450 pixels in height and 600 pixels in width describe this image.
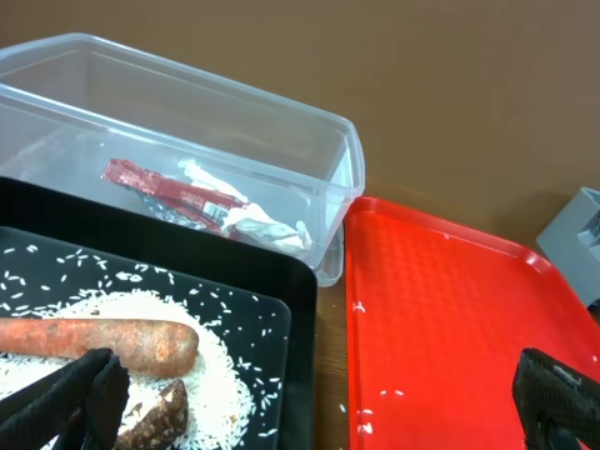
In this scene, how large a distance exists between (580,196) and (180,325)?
569 mm

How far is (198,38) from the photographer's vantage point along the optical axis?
1.793ft

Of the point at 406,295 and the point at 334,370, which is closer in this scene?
the point at 334,370

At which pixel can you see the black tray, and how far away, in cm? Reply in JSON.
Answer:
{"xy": [283, 281], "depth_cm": 34.0}

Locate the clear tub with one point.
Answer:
(69,86)

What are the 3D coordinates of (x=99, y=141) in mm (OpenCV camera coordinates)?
(-149, -62, 309)

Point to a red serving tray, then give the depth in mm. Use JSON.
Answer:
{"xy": [445, 326], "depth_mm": 379}

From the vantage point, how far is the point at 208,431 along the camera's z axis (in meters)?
0.241

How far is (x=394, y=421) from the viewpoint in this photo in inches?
11.07

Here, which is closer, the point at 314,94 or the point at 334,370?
the point at 334,370

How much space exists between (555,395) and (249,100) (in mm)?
439

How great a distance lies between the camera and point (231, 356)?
0.287 meters

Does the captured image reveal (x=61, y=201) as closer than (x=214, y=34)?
Yes

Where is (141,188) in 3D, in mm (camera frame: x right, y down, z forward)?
(-128, -30, 337)

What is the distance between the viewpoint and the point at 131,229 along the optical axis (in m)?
0.326

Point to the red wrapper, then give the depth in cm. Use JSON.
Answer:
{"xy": [164, 189], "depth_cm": 33.6}

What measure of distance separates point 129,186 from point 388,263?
265 millimetres

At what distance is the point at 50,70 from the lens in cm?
39.9

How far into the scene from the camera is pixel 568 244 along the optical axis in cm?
54.4

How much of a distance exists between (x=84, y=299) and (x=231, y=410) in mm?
131

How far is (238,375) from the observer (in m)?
0.277
